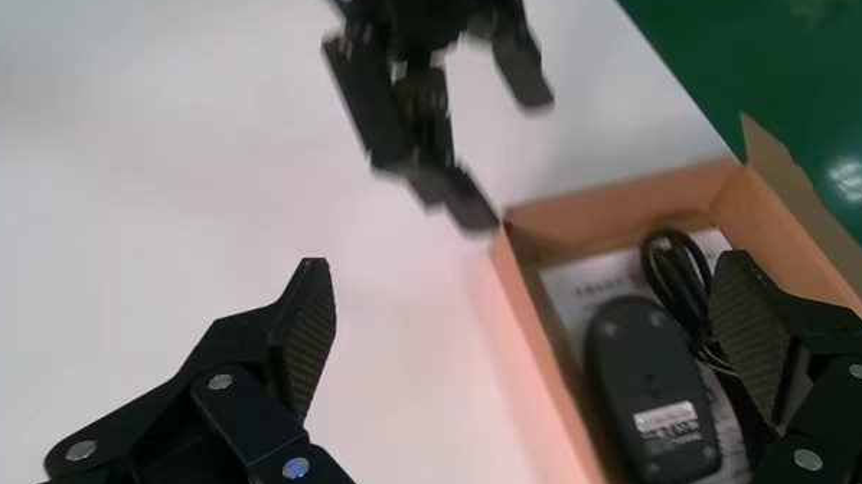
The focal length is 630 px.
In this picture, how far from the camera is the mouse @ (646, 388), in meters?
0.374
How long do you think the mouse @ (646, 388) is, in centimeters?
11.5
